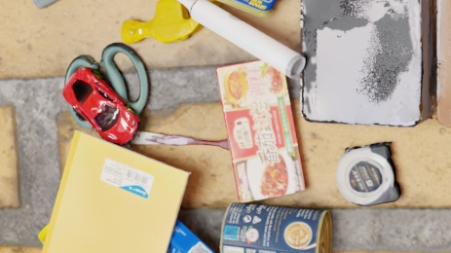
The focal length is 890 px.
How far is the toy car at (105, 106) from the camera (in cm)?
103.9
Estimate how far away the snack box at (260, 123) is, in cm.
99.8
